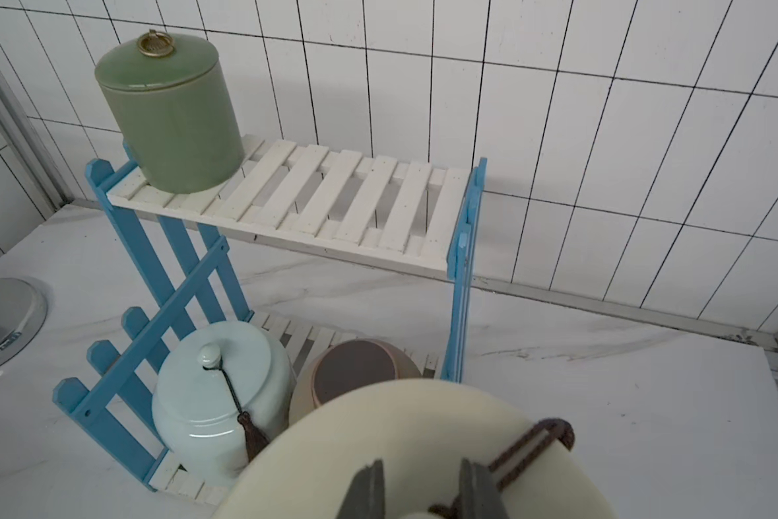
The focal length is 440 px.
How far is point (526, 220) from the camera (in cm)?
59.9
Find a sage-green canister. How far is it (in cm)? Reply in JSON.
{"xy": [169, 116], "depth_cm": 30.4}
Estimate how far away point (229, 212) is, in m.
0.334
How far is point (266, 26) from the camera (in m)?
0.526
